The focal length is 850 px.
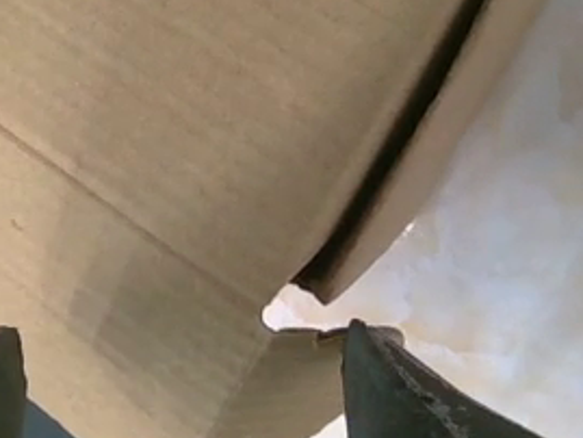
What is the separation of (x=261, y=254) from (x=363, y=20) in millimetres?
40

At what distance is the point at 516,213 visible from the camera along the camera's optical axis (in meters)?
0.195

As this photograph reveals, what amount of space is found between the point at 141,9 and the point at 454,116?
59mm

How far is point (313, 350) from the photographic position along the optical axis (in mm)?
154

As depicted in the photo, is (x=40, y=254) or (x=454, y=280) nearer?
(x=40, y=254)

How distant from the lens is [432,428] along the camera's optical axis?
0.100 meters

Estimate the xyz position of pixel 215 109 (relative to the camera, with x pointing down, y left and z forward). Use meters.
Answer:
(-0.018, 0.012, 0.138)

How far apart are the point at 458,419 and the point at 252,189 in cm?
5.2

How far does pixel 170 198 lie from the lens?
14.3cm

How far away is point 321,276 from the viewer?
0.142m

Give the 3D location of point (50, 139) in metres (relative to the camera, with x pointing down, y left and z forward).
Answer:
(-0.014, 0.043, 0.149)

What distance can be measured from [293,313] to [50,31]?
11.1cm

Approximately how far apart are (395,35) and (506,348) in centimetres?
10.4

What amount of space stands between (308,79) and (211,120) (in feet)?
0.058

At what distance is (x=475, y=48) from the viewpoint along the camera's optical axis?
0.139 meters

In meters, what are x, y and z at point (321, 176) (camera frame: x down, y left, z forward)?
(-0.007, -0.004, 0.134)

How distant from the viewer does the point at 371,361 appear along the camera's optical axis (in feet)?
0.428

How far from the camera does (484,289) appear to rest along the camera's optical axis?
205 millimetres

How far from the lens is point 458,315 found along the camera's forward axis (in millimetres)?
210
